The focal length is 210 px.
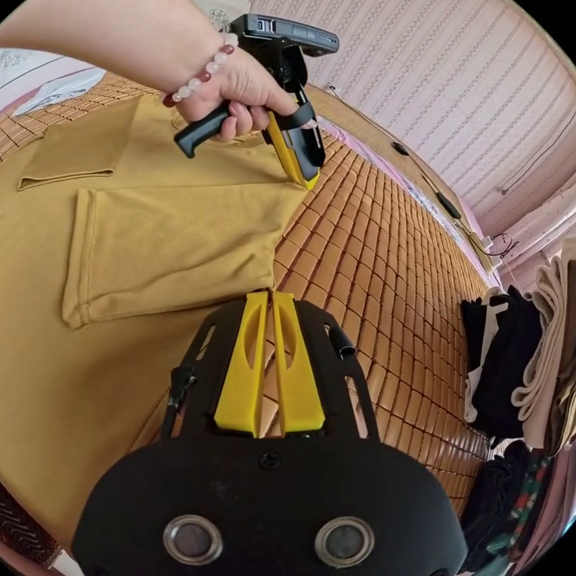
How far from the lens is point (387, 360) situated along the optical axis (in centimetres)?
21.3

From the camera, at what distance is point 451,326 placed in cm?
31.1

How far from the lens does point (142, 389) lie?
0.109 m

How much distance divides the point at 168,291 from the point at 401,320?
0.266 metres

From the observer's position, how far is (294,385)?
68mm

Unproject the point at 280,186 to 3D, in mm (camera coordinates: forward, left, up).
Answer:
(274, 8, 141)

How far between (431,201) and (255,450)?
0.864 metres

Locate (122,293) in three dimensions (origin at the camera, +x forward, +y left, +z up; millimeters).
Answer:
(125, 120, -4)

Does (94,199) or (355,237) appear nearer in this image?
(94,199)

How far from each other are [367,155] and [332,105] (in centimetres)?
57.6

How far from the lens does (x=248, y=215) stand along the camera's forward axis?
0.734 feet

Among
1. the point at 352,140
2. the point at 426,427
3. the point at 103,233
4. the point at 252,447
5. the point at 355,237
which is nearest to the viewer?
the point at 252,447

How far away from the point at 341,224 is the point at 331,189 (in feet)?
0.269

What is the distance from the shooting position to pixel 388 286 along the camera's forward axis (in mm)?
272

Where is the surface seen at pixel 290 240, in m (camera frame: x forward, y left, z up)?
(0.238, -0.003, 0.054)

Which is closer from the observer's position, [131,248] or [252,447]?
[252,447]

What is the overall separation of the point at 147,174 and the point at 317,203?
0.757ft

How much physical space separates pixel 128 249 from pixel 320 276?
0.187 meters

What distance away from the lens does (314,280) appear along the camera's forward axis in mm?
219

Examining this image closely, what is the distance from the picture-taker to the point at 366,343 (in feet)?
0.689

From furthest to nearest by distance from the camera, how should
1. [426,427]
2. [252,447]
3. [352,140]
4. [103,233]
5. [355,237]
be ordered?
[352,140] > [355,237] > [426,427] > [103,233] > [252,447]

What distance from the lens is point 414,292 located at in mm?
298

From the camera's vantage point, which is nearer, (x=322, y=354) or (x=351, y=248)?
(x=322, y=354)
